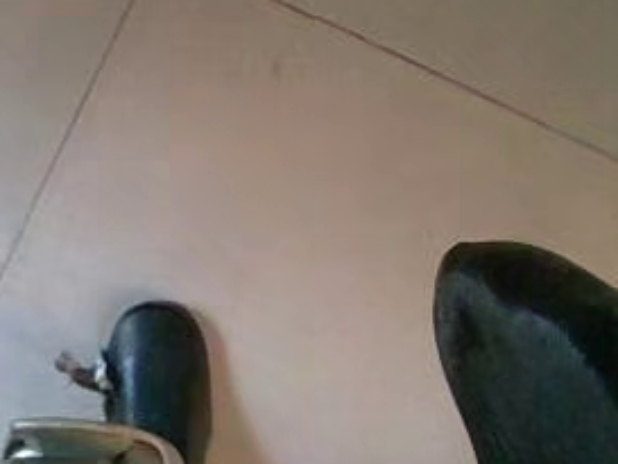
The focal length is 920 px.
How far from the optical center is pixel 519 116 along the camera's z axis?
2.145 feet

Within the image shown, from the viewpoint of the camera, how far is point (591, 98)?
0.658 metres

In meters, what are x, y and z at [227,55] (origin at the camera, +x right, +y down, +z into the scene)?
(-0.058, -0.124, 0.638)

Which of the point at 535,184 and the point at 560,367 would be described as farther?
the point at 535,184

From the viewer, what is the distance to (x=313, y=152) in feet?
2.112

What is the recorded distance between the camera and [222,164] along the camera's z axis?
2.097 ft

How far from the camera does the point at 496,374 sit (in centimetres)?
9.0

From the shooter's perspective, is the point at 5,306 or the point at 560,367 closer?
the point at 560,367

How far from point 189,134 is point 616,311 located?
574mm

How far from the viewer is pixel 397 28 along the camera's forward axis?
0.646 metres

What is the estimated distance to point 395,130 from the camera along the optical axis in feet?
2.125

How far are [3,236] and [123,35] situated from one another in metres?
0.167

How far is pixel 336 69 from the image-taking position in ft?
2.112

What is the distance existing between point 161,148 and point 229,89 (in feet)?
0.207

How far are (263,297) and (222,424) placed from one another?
93 millimetres

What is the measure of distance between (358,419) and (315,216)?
0.469 ft

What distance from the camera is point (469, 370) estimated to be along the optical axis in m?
0.097

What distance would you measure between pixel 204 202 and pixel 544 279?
562mm

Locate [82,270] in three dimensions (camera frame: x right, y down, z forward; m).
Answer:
(-0.160, 0.027, 0.634)

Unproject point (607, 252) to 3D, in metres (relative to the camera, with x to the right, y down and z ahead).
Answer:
(0.201, 0.013, 0.663)
